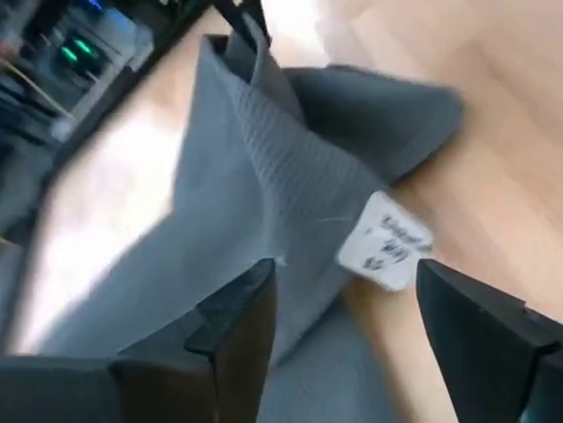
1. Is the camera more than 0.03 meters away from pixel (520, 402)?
yes
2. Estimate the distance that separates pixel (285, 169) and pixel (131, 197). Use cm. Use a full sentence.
Pixel (285, 169) and pixel (131, 197) sit about 34.1 centimeters from each other.
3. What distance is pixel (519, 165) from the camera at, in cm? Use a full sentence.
From the viewpoint of this photo, pixel (519, 165) is 17.3 centimeters away.
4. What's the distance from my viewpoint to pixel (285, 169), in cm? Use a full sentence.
The camera sees pixel (285, 169) at a depth of 18.0 centimeters.
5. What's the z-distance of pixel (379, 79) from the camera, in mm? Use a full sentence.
The z-distance from the camera to pixel (379, 79) is 215 millimeters.
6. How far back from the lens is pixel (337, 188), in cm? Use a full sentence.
Seen from the camera, pixel (337, 188) lies at a depth of 18.4 centimeters.
